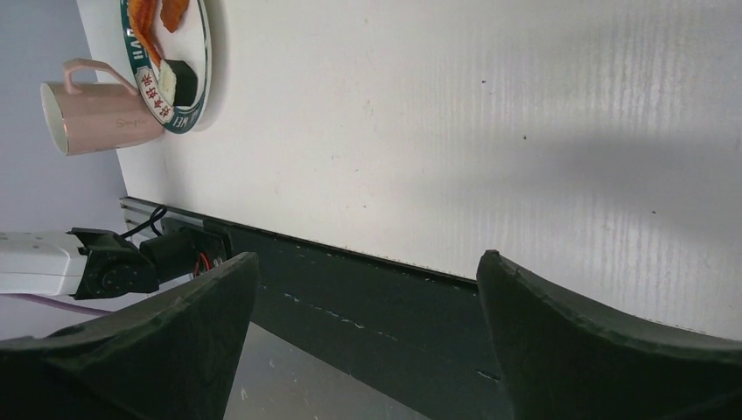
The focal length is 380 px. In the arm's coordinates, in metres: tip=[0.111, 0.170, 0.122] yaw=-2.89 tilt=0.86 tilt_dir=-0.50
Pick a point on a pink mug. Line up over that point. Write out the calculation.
Pink mug: pixel (96, 113)
Going straight down, the gripper lands at: (488, 195)
Gap right in the picture ~ -0.436 m
Gap up in the picture ~ 0.035 m
Picture right, in the arm's axes = (cos(yaw), sin(yaw)) = (cos(-2.89), sin(-2.89)) = (-0.969, -0.249)
Picture up, in the arm's axes = (-sin(yaw), cos(yaw)) = (0.249, -0.969)
Move = gap right * picture right + gap up * picture up = -0.436 * (-0.969, -0.249) + 0.035 * (0.249, -0.969) = (0.431, 0.075) m
Goal = tip + move = (0.111, 0.170) + (0.431, 0.075) = (0.542, 0.245) m
Distance to move = sqrt(0.431**2 + 0.075**2) = 0.437 m
Lined up already (within 0.02 m)? 0.437 >= 0.02, so no
